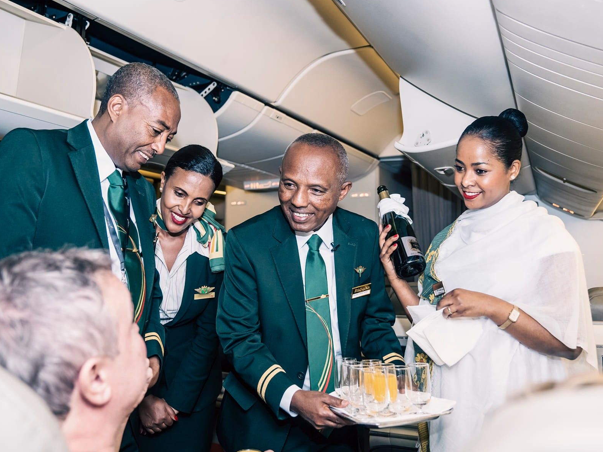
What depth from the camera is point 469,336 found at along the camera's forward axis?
1887 mm

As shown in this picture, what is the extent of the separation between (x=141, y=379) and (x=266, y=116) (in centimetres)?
330

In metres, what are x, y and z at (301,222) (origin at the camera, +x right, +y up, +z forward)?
(0.00, 0.01, 2.03)

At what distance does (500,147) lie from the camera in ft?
6.39

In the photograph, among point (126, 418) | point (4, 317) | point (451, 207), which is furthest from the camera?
point (451, 207)

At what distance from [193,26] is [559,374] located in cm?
259

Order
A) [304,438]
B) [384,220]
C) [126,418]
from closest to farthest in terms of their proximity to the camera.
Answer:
[126,418] < [304,438] < [384,220]

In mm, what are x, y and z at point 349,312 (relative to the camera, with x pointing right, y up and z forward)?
(195, -347, 2067)

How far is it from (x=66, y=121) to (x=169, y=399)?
1476mm

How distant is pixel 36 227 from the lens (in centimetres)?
161

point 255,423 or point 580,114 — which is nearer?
point 255,423

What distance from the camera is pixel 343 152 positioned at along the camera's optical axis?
2139 mm

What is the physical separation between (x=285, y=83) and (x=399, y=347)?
2524 millimetres

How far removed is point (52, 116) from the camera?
8.33 feet

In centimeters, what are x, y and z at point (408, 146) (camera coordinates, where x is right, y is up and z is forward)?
(81, 60, 384)

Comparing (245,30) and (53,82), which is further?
(245,30)

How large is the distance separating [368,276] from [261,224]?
506 millimetres

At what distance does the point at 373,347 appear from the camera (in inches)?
84.3

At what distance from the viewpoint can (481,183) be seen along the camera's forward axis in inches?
77.2

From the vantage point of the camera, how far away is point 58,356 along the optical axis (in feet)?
2.73

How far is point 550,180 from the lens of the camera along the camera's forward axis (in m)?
4.75

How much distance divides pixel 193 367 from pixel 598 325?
6.25 feet

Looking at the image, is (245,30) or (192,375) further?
(245,30)
